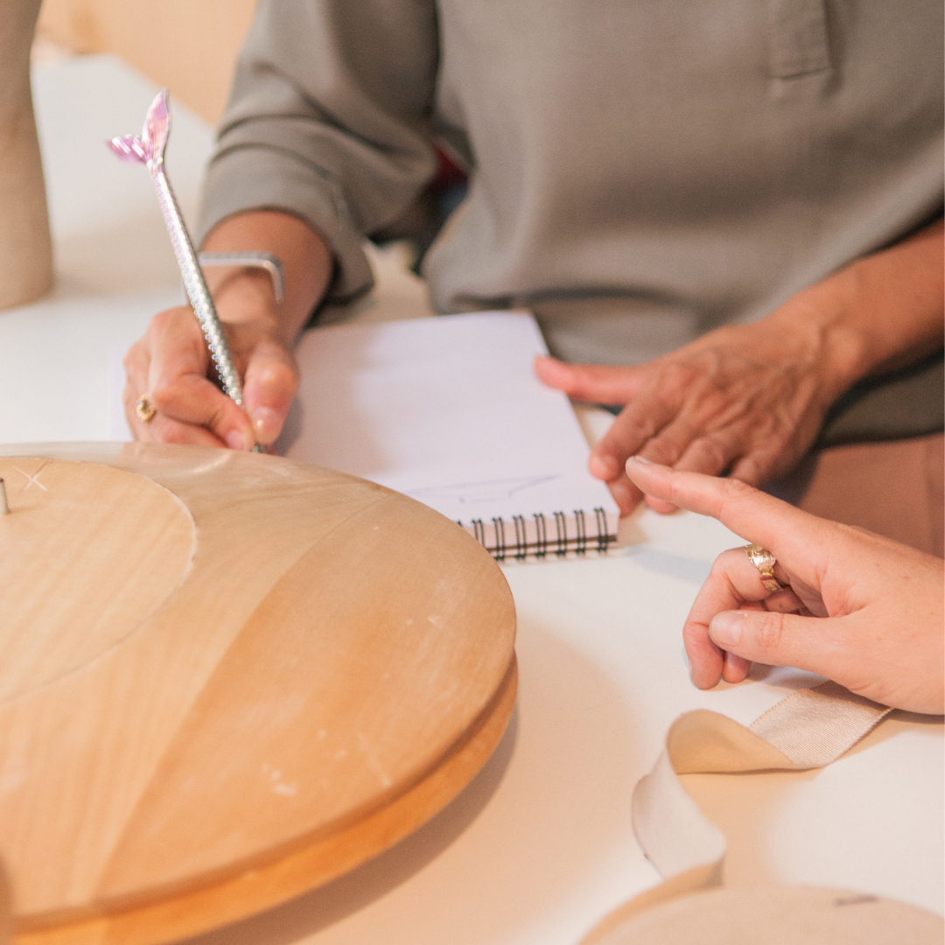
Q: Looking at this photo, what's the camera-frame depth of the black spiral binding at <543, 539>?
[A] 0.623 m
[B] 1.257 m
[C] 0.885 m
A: A
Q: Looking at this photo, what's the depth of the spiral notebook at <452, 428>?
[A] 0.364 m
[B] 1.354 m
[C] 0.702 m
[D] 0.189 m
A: C
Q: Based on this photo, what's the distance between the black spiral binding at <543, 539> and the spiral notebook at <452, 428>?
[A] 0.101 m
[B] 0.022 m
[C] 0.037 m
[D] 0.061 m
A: A
